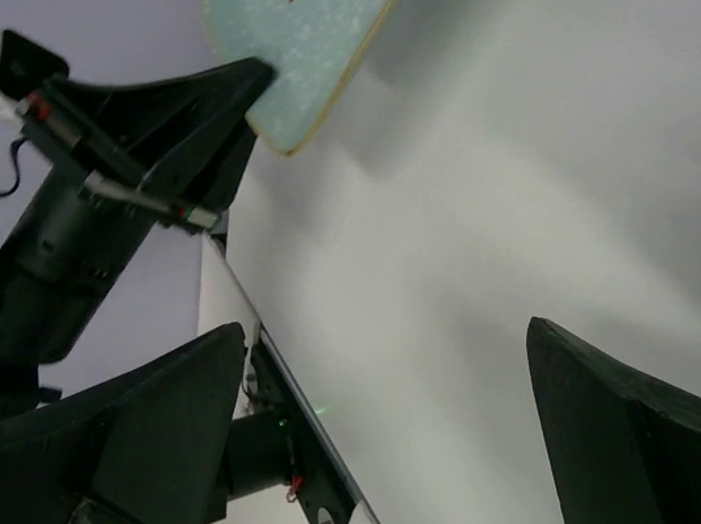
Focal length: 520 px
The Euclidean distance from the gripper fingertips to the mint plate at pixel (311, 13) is 15.9 cm.
